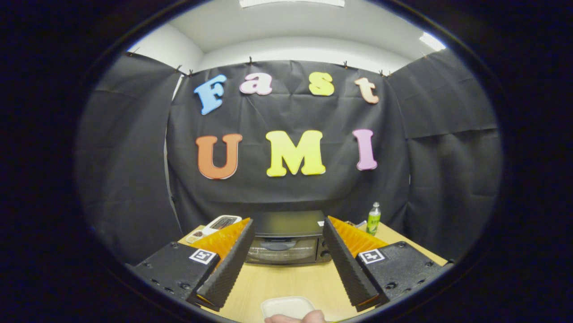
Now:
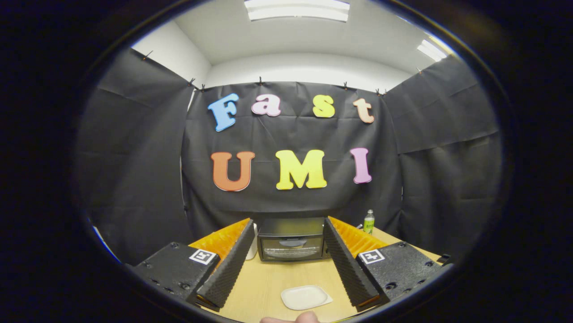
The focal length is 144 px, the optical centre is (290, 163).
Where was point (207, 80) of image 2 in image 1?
[197, 67]
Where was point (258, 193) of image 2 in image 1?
[247, 181]
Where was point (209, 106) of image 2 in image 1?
[195, 90]
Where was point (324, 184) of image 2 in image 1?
[322, 170]
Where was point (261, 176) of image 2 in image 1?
[249, 161]
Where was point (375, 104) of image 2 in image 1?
[379, 85]
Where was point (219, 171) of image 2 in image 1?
[204, 157]
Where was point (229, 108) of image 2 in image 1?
[216, 89]
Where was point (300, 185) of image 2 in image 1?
[294, 172]
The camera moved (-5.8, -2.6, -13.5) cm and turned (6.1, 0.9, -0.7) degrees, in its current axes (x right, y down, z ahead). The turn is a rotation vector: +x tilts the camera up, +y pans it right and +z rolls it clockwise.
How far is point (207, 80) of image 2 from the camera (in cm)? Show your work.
In image 1: (197, 67)
Lens distortion: too large to triangulate
Depth by eye ≈ 124.7 cm
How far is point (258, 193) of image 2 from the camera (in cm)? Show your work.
In image 1: (247, 181)
Lens distortion: too large to triangulate
Depth by eye ≈ 92.1 cm
